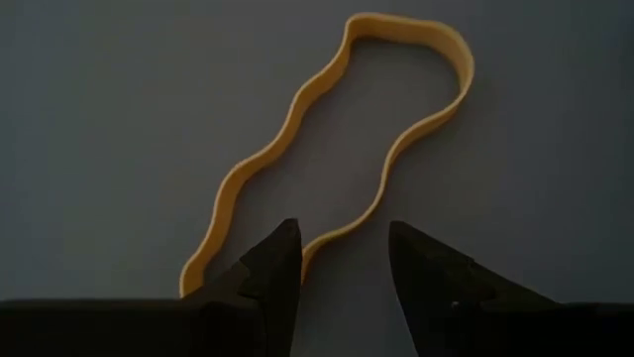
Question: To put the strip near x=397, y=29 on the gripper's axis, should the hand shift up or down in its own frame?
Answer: You'd move up.

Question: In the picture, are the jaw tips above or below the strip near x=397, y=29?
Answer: In the picture, the jaw tips are below the strip near x=397, y=29.

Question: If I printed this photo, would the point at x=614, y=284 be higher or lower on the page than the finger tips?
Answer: In the photo, the point at x=614, y=284 appears lower than the finger tips.

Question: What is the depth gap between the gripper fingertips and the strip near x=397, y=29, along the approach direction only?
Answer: Estimated 2.2 inches.

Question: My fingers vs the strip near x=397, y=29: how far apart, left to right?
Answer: It comes to 0.9 inches to the right.

